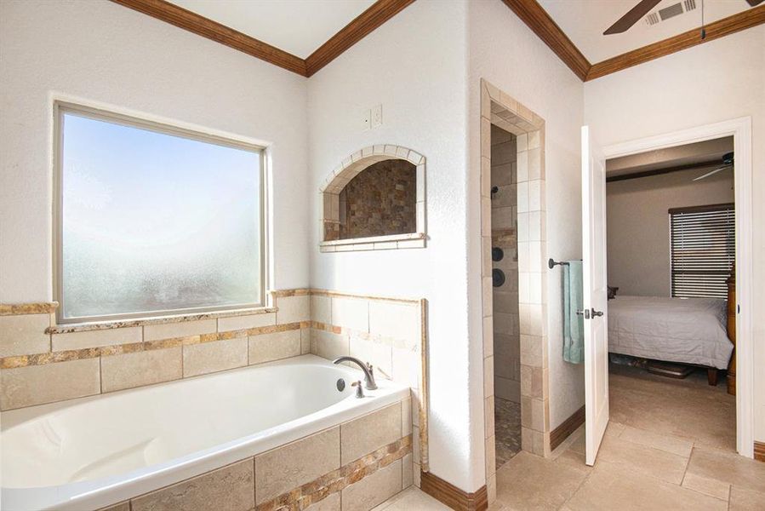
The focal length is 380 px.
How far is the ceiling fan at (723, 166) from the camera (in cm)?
365.0
